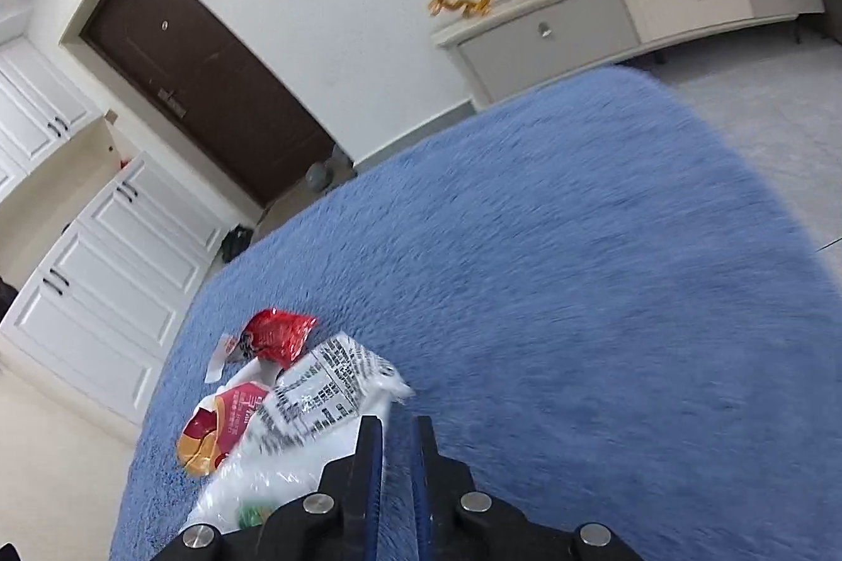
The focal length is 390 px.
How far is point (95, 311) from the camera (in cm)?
141.6
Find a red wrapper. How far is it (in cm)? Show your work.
Position in the image: (275, 336)
Opposite edges: (269, 360), (280, 309)
Apparent size = √((280 − 269)² + (360 − 309)²) = 52 px
Actual size ≈ 3.4 cm
Depth = focal length × actual size / apparent size = 390 × 3.4 / 52 = 25.5 cm
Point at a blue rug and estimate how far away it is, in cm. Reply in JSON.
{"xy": [611, 322], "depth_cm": 13.7}
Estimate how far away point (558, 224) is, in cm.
18.2
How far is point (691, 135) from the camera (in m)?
0.151
